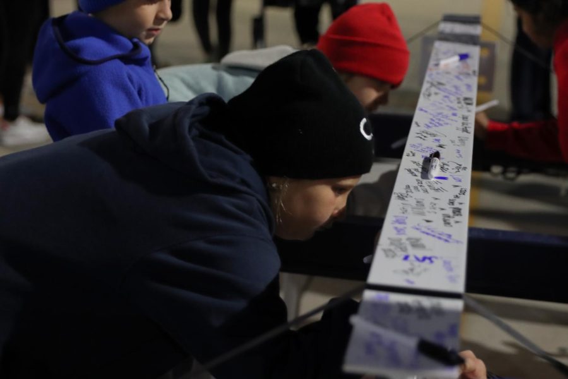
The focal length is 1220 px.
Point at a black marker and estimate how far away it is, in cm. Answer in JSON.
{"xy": [412, 342], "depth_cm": 143.1}
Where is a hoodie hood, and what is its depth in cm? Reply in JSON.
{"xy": [195, 144], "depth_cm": 175.8}
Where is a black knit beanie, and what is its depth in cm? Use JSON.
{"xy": [301, 121], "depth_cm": 178.1}
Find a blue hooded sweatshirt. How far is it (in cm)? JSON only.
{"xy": [90, 74], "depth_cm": 248.3}
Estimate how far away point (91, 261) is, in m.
1.72
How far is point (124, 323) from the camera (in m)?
1.77
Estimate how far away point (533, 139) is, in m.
2.99
